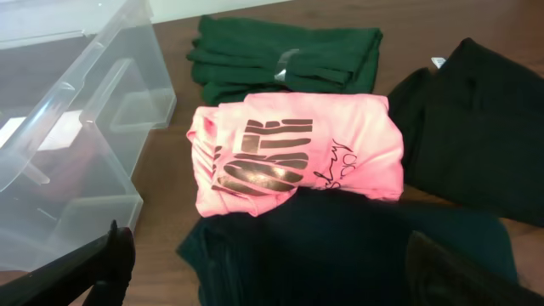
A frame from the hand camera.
### How far does the camera sit from pixel x=346, y=43?
[A] 13.9 inches
[B] 38.6 inches
[C] 64.3 inches
[D] 23.2 inches
[A]

### What depth would a depth sensor at the camera report for pixel x=376, y=93?
[A] 12.9 inches
[B] 7.1 inches
[A]

### When you look at this photo, can you tell me which of the two, pixel x=304, y=83 or pixel x=228, y=264, is positioned farther away from the camera that took it?
[A] pixel x=304, y=83
[B] pixel x=228, y=264
[A]

### closest to cam between pixel x=139, y=228 and pixel x=444, y=229?
[A] pixel x=139, y=228
[B] pixel x=444, y=229
[B]

### what depth is pixel x=295, y=169 at
[A] 8.9 inches
[B] 18.5 inches
[A]

### distance from pixel x=376, y=93 to pixel x=228, y=264?
[A] 10.0 inches
[B] 14.9 inches
[C] 4.5 inches
[D] 6.7 inches
[A]

